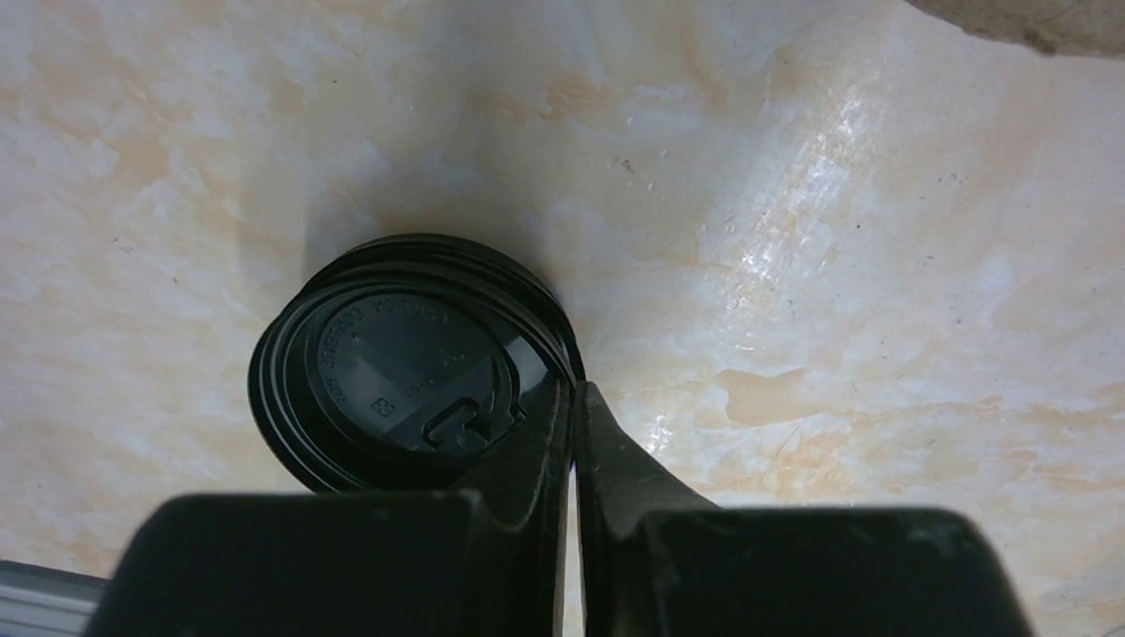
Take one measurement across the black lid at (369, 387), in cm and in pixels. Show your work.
Real size ≈ 9.8 cm
Opposite edges: (278, 455), (529, 272)
Size in the image = √((529 - 278)² + (455 - 272)²) = 311 px
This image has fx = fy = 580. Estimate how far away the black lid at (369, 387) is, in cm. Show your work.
Distance from the camera = focal length · real size / size in the image = 580 · 9.8 / 311 = 18.3 cm
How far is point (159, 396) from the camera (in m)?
0.222
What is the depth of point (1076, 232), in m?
0.162
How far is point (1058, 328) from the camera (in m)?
0.182
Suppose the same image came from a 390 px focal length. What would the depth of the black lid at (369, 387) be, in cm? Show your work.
Distance from the camera = focal length · real size / size in the image = 390 · 9.8 / 311 = 12.3 cm
